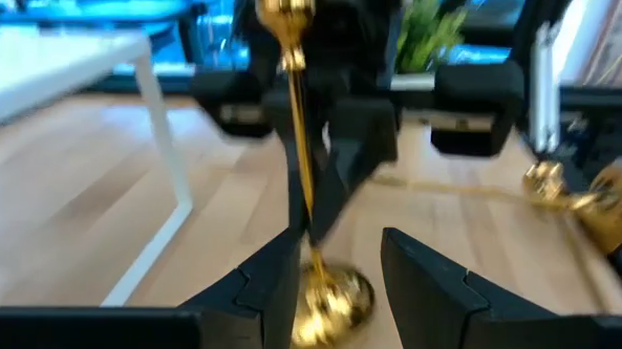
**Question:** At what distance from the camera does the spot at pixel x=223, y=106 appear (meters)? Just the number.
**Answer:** 0.221

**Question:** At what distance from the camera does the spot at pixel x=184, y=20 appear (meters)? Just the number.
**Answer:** 1.956

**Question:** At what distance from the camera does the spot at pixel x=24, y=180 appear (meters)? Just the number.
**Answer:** 0.369

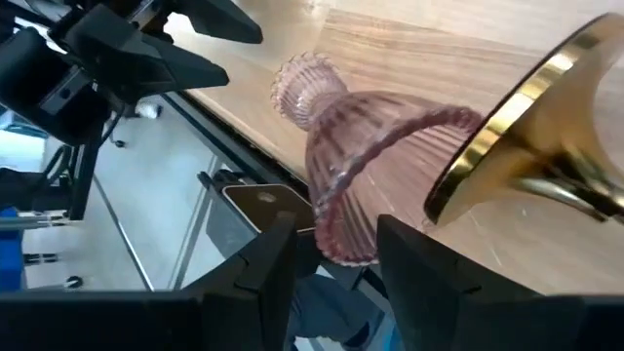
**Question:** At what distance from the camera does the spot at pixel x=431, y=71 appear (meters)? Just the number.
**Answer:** 0.140

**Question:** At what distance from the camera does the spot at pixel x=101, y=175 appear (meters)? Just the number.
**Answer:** 3.111

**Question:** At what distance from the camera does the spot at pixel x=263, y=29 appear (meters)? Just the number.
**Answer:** 0.225

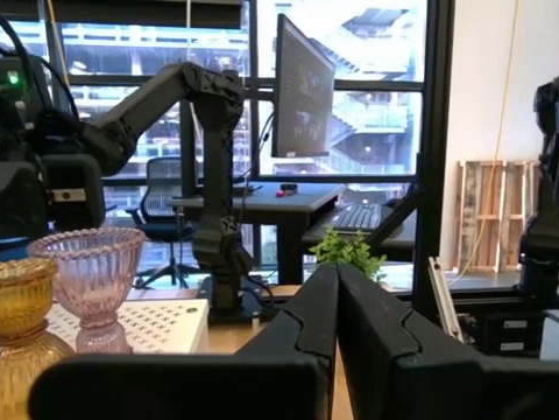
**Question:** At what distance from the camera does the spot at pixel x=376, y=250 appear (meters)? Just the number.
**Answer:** 0.684

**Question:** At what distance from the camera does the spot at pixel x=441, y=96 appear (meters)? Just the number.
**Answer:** 0.619

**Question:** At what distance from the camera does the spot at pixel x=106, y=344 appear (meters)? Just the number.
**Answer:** 0.260

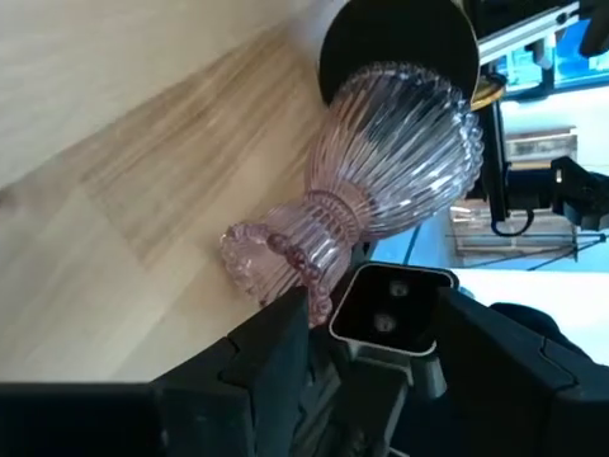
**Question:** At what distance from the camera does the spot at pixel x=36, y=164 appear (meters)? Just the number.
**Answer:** 0.072

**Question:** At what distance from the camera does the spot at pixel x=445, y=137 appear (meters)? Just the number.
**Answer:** 0.147

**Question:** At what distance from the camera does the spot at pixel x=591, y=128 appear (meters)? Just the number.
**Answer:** 2.474

